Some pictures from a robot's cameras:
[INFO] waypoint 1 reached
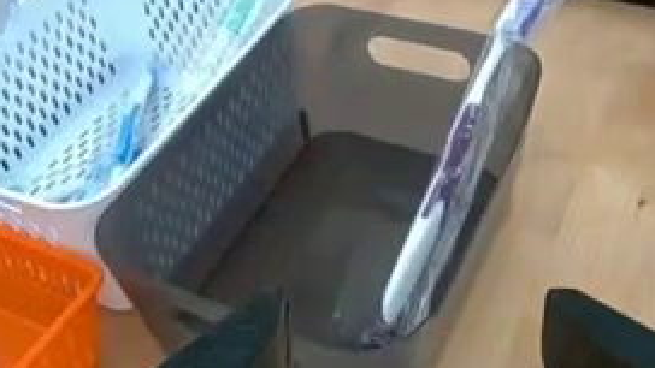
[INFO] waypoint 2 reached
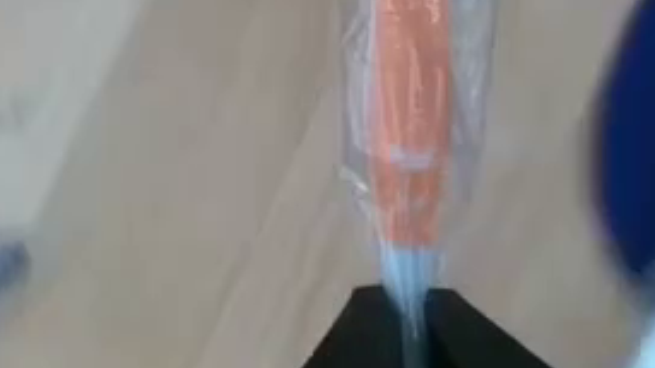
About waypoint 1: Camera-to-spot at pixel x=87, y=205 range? Roughly 30.8cm from the viewpoint.
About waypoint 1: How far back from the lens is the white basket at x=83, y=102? The depth is 48.3cm.
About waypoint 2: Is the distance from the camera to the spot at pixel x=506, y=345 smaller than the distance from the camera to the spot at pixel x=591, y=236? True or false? true
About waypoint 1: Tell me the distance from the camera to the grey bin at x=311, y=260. Close to 39.3cm.
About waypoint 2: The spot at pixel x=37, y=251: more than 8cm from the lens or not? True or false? true
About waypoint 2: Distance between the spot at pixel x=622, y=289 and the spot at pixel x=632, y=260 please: ~0.7cm
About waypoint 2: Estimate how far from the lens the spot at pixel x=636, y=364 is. Estimated at 17.7cm.
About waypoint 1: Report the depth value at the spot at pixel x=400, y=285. 34.0cm.
